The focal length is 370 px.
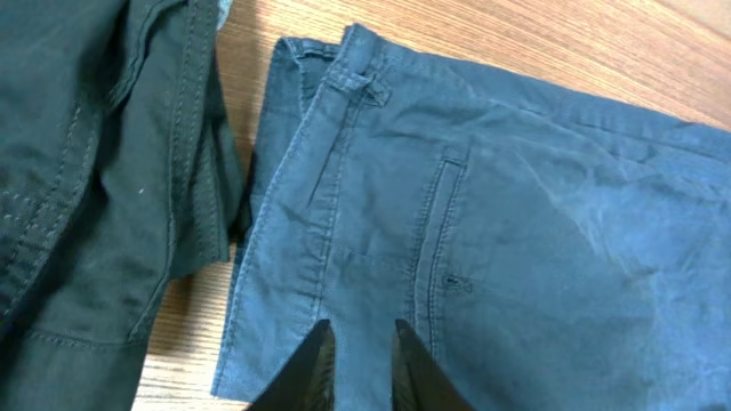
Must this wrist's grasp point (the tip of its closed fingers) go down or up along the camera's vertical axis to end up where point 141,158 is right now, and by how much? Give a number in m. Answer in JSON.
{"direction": "up", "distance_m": 0.053}

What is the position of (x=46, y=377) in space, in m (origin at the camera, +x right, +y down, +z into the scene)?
(-0.110, 0.059, 0.126)

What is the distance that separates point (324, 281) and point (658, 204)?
297mm

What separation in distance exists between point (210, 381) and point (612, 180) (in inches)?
12.64

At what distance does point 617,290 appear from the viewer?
283mm

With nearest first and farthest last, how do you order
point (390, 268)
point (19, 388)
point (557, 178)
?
point (19, 388)
point (390, 268)
point (557, 178)

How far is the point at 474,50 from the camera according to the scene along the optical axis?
279mm

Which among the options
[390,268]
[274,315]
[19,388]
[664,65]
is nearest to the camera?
[19,388]

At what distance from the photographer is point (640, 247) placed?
0.30 metres

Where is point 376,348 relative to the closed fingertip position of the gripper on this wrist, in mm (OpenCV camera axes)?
(7, 48, 118)

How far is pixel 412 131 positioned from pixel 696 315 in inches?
11.72

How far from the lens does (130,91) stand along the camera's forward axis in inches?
6.12

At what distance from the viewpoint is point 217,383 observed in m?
0.19

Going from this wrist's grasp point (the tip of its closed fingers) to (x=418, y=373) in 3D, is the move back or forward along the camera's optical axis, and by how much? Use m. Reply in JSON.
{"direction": "back", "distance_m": 0.030}

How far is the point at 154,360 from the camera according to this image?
0.601 feet

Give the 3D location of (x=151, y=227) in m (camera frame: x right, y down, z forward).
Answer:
(-0.085, 0.008, 0.146)

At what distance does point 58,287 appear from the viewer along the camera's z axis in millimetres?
135

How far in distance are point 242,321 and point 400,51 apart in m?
0.19

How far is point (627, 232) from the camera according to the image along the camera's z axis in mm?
299

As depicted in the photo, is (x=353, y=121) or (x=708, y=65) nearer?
(x=353, y=121)

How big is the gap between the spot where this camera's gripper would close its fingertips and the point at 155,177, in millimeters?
108

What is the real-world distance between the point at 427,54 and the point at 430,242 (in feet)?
0.43

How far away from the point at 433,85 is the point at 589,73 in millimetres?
164

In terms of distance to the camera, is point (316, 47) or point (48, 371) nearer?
point (48, 371)

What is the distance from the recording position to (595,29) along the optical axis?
326 mm

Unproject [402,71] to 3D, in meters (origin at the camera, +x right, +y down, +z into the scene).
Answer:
(0.024, -0.088, 0.241)

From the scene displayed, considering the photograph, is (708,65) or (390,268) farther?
(708,65)
